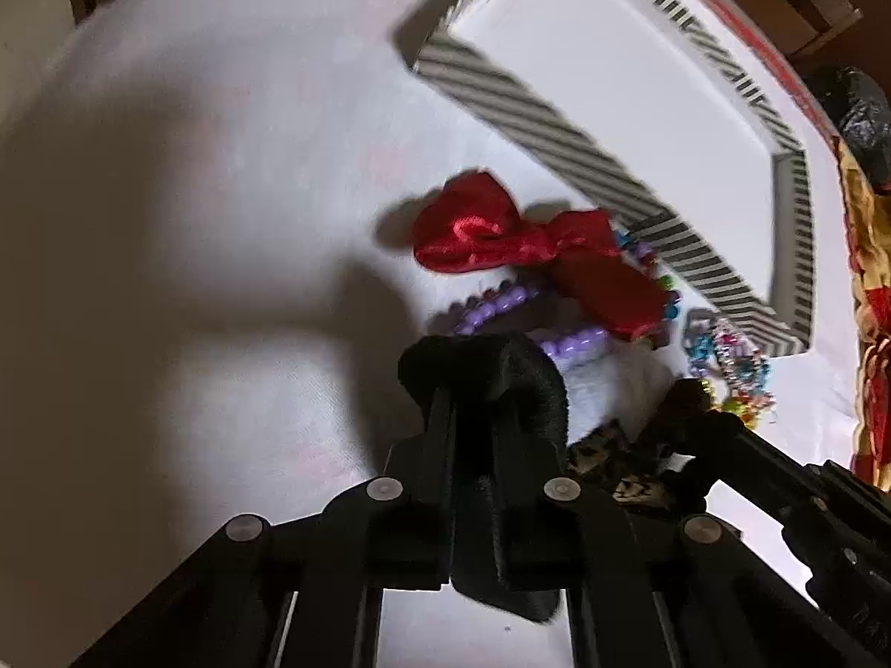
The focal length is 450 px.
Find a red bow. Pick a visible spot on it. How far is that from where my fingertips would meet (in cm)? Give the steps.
Where the fingertips would meet: at (475, 402), depth: about 13.1 cm
Red bow: at (472, 226), depth: about 17.6 cm
Ahead = object depth - fingertip depth = 17.6 - 13.1 = 4.5 cm
Right of the fingertips: about -0.1 cm
Down from the fingertips: about -5.7 cm
Total distance = sqrt(ahead^2 + right^2 + down^2) = sqrt(4.5^2 + (-0.1)^2 + (-5.7)^2) = 7.3 cm
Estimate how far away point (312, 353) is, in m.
0.161
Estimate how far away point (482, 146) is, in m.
0.216
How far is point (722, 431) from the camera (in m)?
0.152
